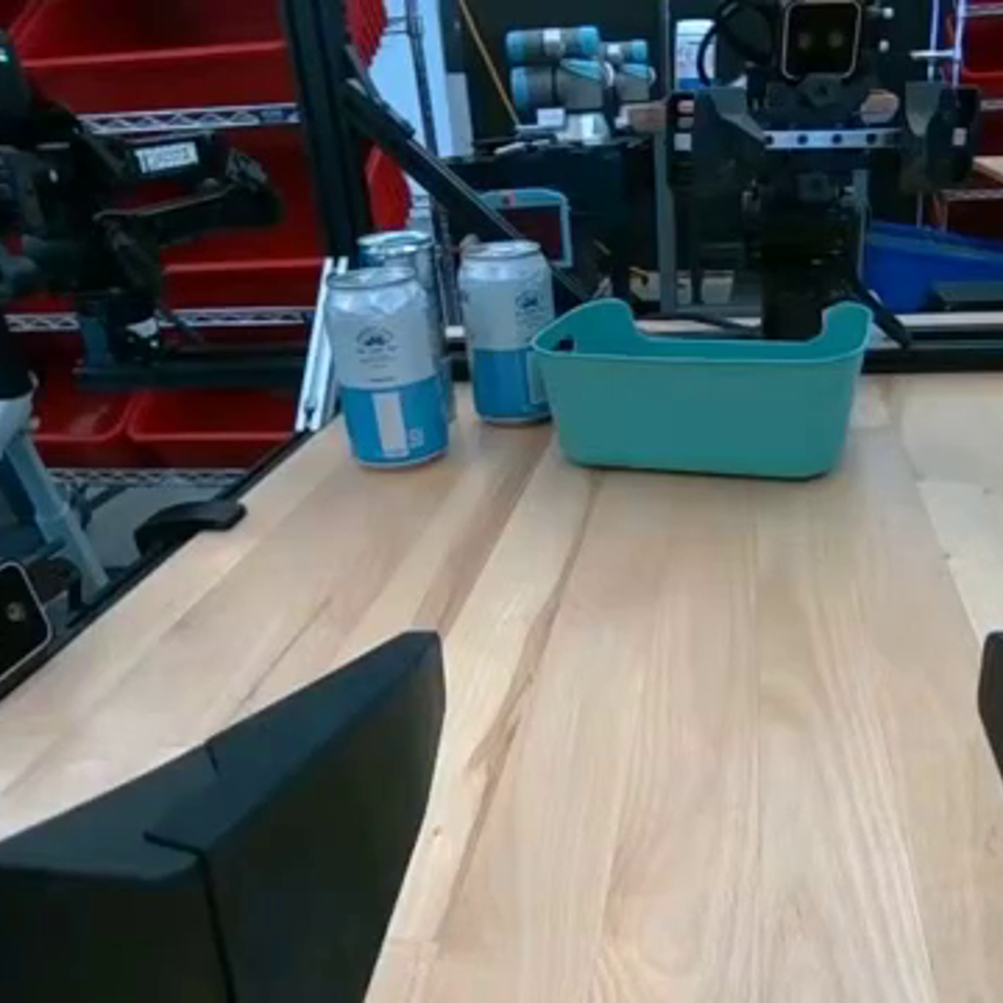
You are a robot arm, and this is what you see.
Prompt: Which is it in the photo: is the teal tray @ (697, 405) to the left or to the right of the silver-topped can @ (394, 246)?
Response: Right.

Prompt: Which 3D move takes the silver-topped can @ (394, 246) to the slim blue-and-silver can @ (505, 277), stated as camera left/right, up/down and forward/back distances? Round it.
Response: Right by 8 cm; down by 3 cm; back by 1 cm.

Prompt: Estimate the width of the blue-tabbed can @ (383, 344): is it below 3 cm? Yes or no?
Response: No.

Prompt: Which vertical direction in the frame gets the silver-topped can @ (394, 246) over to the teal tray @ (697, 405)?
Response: Down.

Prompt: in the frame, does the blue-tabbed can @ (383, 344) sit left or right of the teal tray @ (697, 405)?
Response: Left.

